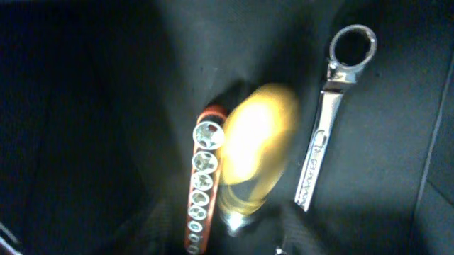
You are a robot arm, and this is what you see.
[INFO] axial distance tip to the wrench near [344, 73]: 3.5 centimetres
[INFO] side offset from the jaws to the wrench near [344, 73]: right: 5.5 centimetres
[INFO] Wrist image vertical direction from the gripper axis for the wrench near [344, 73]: up
